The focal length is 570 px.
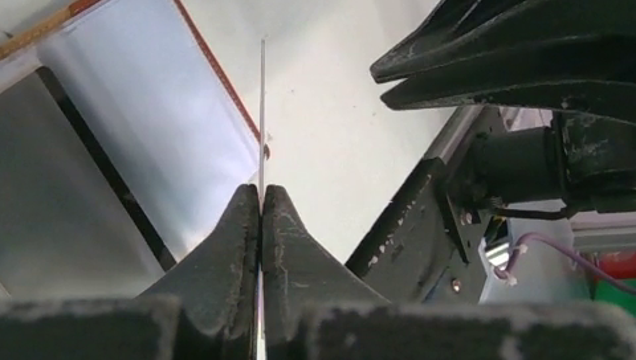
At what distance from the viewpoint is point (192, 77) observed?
0.735 feet

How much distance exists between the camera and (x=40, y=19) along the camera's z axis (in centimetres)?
18.2

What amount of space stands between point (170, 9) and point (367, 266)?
0.639ft

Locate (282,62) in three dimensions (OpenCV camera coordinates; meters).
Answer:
(-0.019, -0.063, 0.301)

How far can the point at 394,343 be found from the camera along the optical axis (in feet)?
0.109

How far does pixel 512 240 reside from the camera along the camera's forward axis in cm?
57.4

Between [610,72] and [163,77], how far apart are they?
15.9 cm

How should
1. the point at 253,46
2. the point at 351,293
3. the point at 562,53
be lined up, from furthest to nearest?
the point at 253,46 → the point at 562,53 → the point at 351,293

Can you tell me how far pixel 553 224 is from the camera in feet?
2.377

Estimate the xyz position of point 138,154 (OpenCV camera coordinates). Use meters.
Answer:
(-0.064, -0.009, 0.198)

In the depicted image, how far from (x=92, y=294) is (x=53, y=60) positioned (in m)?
0.075

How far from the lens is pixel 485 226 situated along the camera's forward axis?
0.499 meters

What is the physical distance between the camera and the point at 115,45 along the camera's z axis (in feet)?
0.640

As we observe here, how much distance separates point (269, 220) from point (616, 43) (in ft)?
0.493

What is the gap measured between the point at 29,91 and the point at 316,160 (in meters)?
0.178

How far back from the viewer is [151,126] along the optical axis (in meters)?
0.204

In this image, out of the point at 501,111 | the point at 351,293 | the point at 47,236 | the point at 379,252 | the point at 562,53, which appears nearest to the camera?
the point at 351,293

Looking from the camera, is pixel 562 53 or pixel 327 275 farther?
pixel 562 53

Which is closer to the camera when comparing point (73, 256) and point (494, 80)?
point (73, 256)

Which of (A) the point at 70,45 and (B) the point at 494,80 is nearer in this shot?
(A) the point at 70,45

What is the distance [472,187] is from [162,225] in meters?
0.329

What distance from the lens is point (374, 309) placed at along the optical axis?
0.035 meters

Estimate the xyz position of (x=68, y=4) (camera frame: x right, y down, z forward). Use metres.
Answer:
(-0.086, -0.060, 0.185)
